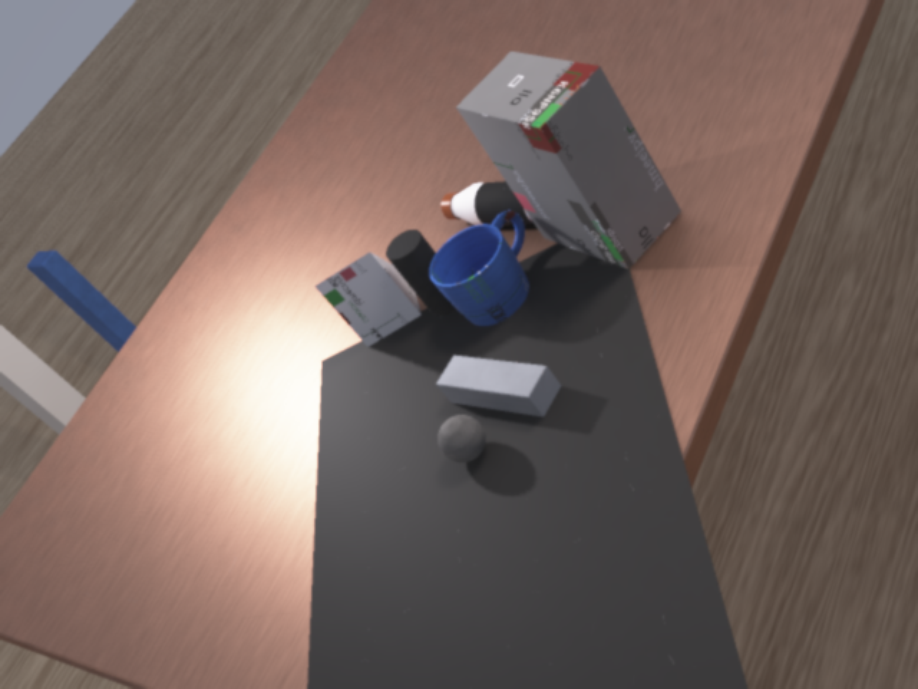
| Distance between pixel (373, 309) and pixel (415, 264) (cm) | 8.3 |
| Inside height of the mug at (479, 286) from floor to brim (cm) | 6.4 |
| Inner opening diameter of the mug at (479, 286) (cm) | 7.8 |
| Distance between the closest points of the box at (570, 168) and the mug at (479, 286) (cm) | 0.8 |
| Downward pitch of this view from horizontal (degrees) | 36 |
